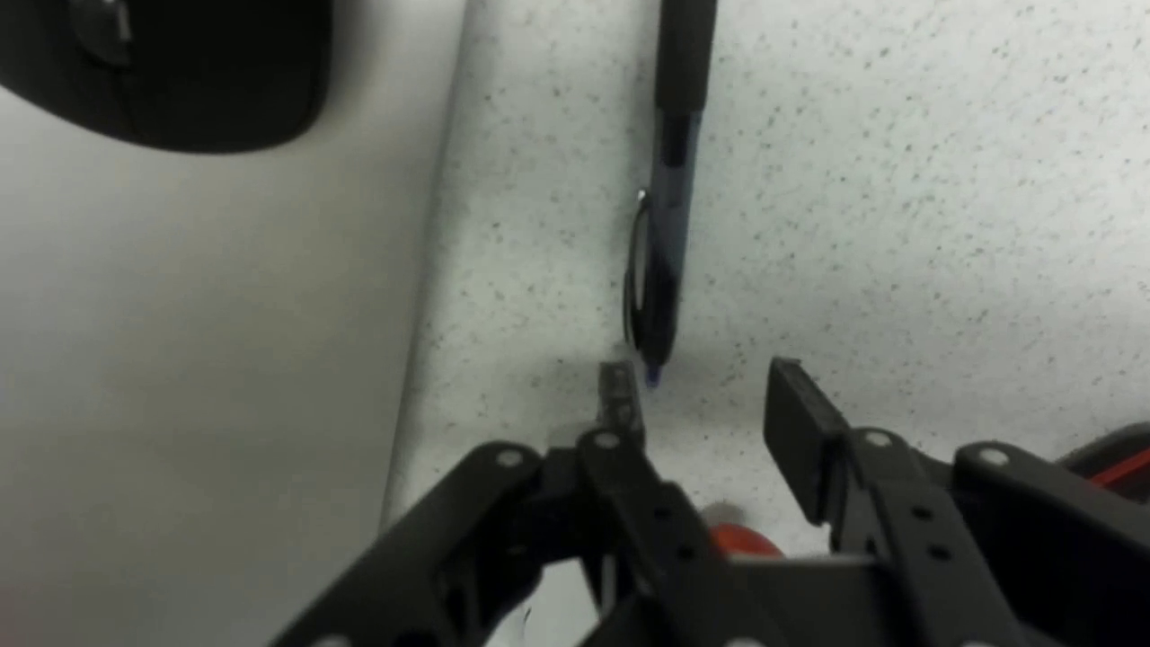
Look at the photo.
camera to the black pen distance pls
about 170 mm
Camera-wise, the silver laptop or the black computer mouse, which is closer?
the black computer mouse
